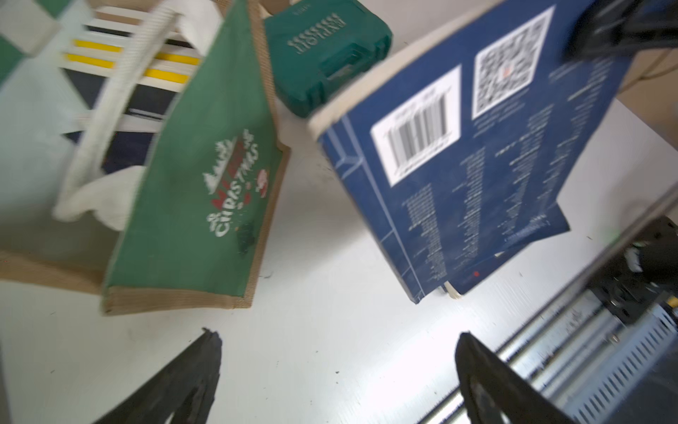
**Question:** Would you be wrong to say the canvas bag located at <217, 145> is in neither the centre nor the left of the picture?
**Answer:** Yes.

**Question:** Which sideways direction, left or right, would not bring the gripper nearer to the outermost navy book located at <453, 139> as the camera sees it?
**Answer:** Left.

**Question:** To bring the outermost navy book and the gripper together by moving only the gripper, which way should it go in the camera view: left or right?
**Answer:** Right.

